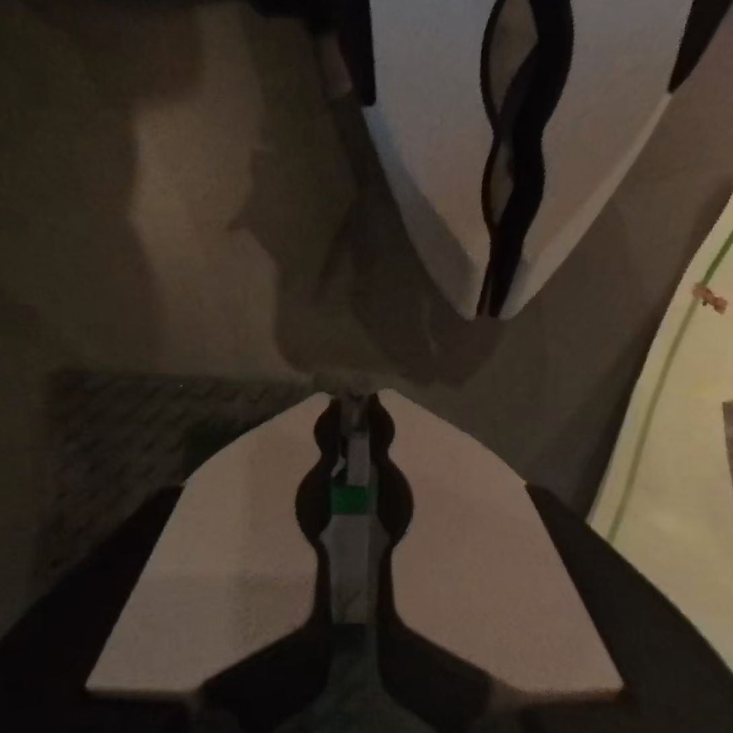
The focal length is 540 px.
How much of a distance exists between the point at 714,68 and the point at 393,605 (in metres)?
0.237

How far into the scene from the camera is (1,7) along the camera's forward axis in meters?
0.185

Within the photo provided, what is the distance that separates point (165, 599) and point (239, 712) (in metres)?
0.018

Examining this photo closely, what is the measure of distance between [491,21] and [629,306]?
0.115 metres

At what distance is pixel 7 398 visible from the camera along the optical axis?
6.28 inches

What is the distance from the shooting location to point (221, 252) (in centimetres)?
17.8

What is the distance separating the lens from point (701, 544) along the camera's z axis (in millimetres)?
160

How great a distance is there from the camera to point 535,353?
0.185 metres

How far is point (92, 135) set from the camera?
7.10 inches

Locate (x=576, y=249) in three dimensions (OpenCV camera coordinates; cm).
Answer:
(7.2, -3.8, 19.5)

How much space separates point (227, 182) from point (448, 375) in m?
0.095

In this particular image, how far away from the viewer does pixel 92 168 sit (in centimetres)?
17.8

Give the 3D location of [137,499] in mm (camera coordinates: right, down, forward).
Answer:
(-68, 40, 154)

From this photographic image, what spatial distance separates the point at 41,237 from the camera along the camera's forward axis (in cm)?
17.1

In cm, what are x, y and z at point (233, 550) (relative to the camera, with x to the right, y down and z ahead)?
(-2.0, 2.8, 7.9)

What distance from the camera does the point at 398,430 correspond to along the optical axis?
0.360 ft
